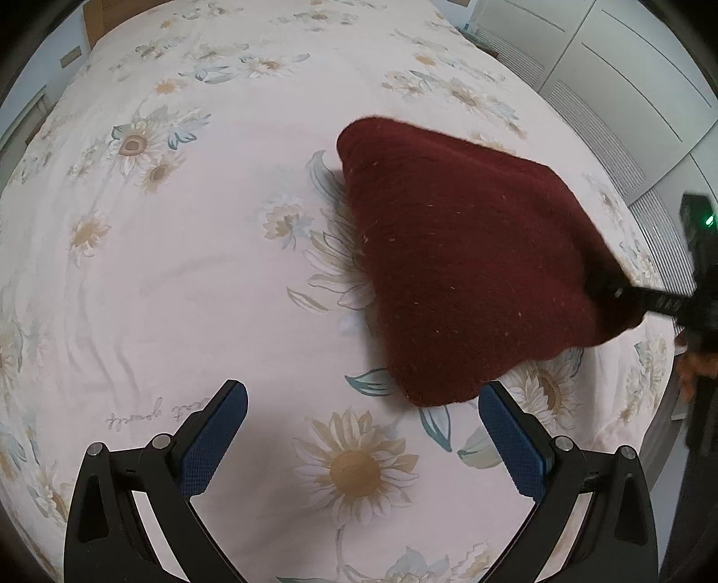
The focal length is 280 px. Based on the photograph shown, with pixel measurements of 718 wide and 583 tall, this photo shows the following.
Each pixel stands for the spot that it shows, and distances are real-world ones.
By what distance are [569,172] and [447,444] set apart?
0.521 metres

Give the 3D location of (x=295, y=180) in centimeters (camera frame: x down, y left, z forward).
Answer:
(-12.3, 6.4, 25.3)

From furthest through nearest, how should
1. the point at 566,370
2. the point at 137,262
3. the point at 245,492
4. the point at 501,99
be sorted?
the point at 501,99, the point at 566,370, the point at 137,262, the point at 245,492

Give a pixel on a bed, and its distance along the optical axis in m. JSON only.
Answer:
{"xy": [157, 278], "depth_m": 0.199}

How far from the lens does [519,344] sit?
0.560 feet

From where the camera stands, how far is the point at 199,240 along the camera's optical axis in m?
0.217

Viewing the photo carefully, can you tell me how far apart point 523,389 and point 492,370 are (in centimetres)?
9.8

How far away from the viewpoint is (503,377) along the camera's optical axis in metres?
0.226

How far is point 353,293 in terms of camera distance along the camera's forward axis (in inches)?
8.88

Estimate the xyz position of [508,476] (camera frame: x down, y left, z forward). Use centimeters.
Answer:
(16.5, -14.2, 19.6)

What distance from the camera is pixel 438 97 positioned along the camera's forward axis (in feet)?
1.193

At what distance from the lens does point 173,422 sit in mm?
168

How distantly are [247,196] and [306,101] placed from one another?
19.3cm

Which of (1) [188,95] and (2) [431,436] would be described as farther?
(1) [188,95]

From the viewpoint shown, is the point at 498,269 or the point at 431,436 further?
the point at 431,436

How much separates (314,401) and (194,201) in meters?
0.221

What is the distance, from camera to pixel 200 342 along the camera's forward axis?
191 millimetres

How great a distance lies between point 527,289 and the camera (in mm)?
175
